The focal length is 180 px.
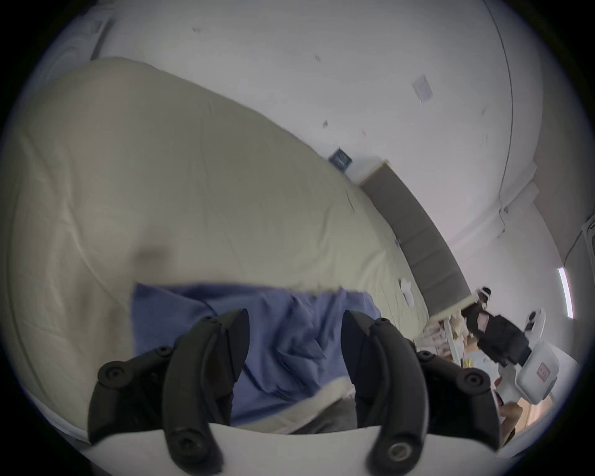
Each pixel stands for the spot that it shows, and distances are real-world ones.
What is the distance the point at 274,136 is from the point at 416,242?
38.67 inches

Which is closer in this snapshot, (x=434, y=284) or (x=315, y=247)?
(x=315, y=247)

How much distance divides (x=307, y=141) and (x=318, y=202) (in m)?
0.74

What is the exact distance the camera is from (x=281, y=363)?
186mm

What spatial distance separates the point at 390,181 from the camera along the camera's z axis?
116.0 cm

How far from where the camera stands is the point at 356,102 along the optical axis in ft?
2.85

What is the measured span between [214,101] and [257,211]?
0.59m

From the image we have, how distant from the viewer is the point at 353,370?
0.249 ft

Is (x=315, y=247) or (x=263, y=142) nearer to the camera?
(x=315, y=247)

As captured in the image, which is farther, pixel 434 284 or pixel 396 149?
pixel 396 149

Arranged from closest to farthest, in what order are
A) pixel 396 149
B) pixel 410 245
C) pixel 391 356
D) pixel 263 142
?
pixel 391 356 → pixel 263 142 → pixel 410 245 → pixel 396 149

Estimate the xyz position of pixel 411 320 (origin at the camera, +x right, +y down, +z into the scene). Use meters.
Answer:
(0.489, 0.351, 0.605)

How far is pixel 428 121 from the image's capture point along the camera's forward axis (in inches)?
39.12

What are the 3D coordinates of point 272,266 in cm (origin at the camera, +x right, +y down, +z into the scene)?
(-4.2, 4.4, 28.0)

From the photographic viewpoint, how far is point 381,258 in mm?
700

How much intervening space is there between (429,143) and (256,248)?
5.936ft

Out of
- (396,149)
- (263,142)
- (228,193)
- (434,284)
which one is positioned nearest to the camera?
(228,193)

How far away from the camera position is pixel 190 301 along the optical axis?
0.15 metres

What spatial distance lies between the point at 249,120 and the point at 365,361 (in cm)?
81.1

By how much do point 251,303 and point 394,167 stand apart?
168.7 cm

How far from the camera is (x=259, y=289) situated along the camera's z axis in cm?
23.6

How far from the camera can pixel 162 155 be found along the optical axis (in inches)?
8.88

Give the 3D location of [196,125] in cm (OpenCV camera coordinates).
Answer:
(-25.9, -28.8, 33.7)
